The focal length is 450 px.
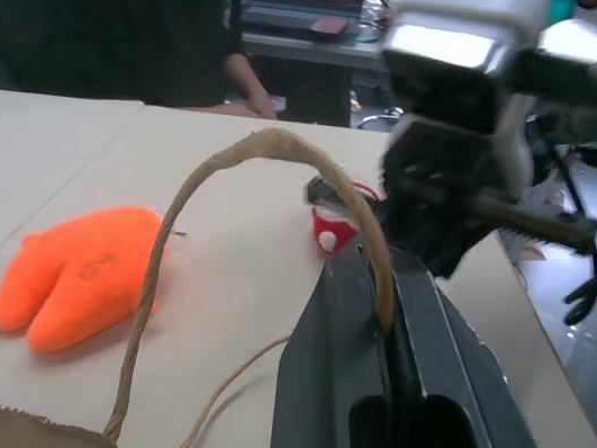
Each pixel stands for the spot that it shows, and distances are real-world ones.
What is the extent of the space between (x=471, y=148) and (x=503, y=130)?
0.48 inches

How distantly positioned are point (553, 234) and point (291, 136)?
14.2 centimetres

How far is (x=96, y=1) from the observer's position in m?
0.854

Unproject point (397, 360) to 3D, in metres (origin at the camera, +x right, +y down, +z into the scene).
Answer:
(0.014, 0.019, 0.061)

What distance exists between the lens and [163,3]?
2.915ft

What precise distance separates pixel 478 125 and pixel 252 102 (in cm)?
86.0

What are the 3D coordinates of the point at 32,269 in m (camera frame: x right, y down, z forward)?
(-0.166, 0.029, 0.280)

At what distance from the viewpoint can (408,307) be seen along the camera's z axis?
0.066 metres

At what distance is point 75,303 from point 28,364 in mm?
41

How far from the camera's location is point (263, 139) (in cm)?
8.5

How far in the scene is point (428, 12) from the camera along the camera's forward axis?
0.134m

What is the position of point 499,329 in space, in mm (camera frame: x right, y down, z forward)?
(143, 75, 306)

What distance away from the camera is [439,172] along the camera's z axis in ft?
0.549

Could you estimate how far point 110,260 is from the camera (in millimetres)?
283

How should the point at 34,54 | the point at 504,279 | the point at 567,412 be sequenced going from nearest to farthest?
the point at 567,412, the point at 504,279, the point at 34,54

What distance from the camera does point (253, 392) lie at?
0.246m

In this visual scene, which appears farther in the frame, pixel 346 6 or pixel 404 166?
pixel 346 6

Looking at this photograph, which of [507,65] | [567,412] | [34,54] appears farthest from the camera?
[34,54]

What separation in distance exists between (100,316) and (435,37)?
0.770 ft

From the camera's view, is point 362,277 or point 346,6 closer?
point 362,277

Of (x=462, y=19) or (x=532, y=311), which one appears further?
(x=532, y=311)

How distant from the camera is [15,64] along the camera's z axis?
2.890 ft

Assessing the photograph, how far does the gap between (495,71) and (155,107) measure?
62.5cm
